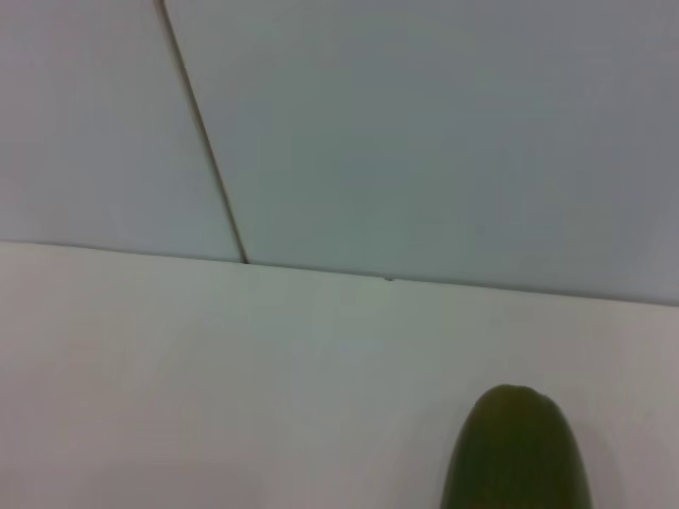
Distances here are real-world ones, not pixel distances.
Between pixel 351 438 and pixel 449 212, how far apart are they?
100 millimetres

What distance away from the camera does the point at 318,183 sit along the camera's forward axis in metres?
0.276

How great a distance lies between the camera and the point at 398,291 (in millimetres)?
303

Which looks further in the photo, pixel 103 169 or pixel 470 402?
pixel 103 169

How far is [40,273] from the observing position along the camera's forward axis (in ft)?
1.150

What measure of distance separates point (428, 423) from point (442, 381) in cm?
2.1

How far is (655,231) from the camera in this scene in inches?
9.83

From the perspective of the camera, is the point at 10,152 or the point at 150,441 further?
the point at 10,152

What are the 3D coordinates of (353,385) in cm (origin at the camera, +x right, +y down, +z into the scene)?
(0.3, 5.3, 26.5)

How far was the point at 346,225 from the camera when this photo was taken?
0.952 ft

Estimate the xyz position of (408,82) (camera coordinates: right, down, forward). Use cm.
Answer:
(2.2, -6.2, 23.0)

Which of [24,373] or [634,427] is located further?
[24,373]

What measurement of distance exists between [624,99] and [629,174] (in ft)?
0.104

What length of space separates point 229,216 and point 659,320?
19.5 centimetres

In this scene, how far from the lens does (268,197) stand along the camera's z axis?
0.290 metres

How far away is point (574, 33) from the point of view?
0.203 meters

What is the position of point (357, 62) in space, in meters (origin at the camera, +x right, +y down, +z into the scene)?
(0.004, -0.069, 0.229)

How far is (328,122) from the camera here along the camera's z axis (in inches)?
9.88

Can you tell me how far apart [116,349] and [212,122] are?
0.379 ft

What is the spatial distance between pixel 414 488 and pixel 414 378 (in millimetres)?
48

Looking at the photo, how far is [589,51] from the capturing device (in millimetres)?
206
